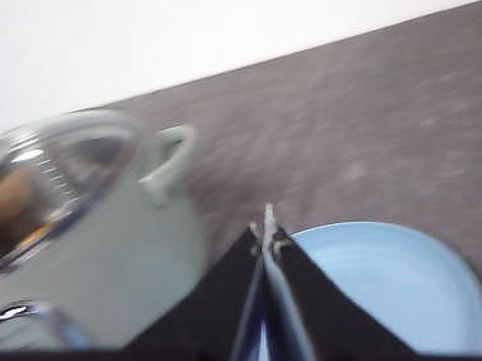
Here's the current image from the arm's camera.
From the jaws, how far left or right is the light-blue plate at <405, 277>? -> That's 9.3 cm to the right.
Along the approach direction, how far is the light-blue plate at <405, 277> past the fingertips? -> About 20.7 cm.
